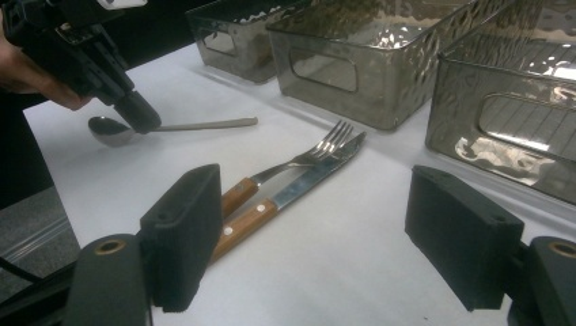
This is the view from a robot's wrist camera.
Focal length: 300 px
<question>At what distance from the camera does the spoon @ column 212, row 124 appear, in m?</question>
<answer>The camera is 0.321 m from the spoon @ column 212, row 124.</answer>
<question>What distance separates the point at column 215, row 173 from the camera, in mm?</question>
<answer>Looks like 91 mm.</answer>
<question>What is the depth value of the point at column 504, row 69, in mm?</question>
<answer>Around 167 mm.</answer>
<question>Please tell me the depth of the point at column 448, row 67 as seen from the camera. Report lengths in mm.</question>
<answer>That's 189 mm.</answer>
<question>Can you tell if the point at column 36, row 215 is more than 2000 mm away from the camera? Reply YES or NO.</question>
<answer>NO</answer>
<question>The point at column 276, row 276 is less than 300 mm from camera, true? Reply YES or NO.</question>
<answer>YES</answer>
